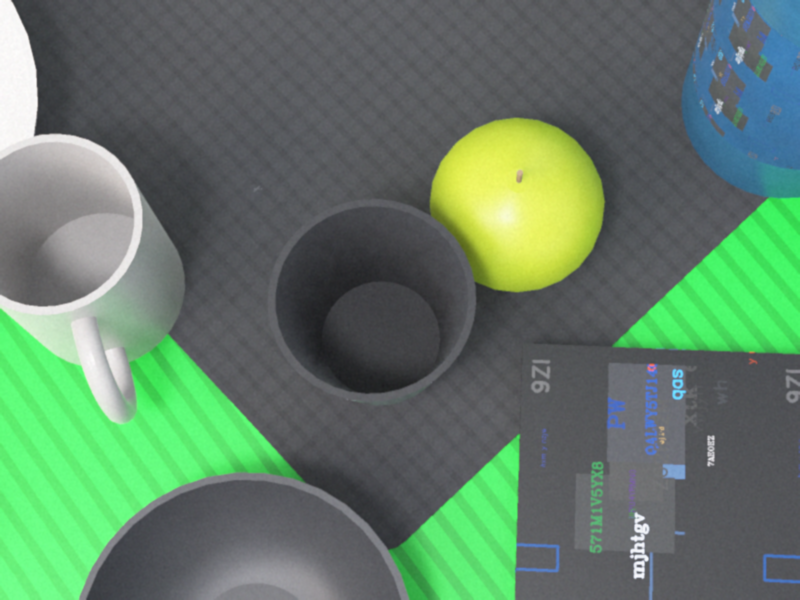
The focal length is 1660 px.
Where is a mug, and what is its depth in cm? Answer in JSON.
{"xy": [76, 253], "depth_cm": 73.3}
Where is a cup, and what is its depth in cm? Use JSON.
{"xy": [372, 301], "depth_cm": 72.2}
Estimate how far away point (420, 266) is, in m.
0.696
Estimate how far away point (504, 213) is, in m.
0.666
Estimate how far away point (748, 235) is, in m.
0.729
